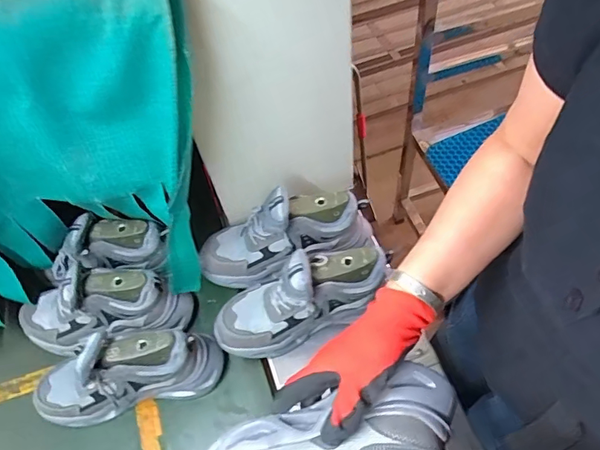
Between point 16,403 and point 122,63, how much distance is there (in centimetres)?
60.6

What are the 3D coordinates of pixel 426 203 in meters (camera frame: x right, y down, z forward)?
(0.430, -0.072, 1.572)

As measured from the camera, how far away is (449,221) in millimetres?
420

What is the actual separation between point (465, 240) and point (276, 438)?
0.263 m

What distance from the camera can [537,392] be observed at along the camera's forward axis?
0.410 m

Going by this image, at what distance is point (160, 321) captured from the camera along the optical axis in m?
0.781

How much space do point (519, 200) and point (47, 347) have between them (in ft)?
2.545

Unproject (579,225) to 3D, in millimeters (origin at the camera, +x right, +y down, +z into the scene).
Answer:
(166, 0, 275)

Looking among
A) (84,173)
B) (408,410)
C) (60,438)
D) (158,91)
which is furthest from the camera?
(60,438)

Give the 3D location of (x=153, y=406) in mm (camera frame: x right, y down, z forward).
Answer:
(-231, 287, 733)

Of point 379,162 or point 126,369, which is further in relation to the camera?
point 379,162

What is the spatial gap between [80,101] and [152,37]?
0.436 feet

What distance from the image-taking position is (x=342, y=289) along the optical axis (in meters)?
0.648

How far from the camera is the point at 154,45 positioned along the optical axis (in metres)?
0.499

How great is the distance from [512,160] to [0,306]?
30.93 inches

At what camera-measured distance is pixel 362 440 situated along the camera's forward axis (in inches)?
16.04

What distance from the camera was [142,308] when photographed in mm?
736

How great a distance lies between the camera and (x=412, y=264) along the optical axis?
1.374 feet

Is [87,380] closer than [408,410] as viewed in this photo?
No

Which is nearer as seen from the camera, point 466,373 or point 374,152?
point 466,373

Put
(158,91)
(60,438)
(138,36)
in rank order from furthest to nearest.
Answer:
(60,438), (158,91), (138,36)

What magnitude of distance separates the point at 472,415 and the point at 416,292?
34.3cm

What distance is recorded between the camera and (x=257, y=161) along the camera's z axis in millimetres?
738
